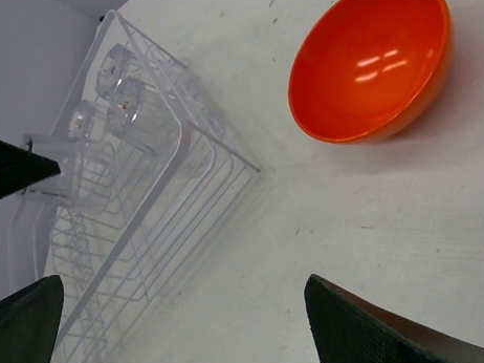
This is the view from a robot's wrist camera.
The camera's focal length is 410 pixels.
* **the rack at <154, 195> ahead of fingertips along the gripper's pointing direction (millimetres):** 148
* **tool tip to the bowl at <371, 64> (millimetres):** 236
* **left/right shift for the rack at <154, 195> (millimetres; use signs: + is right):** -24
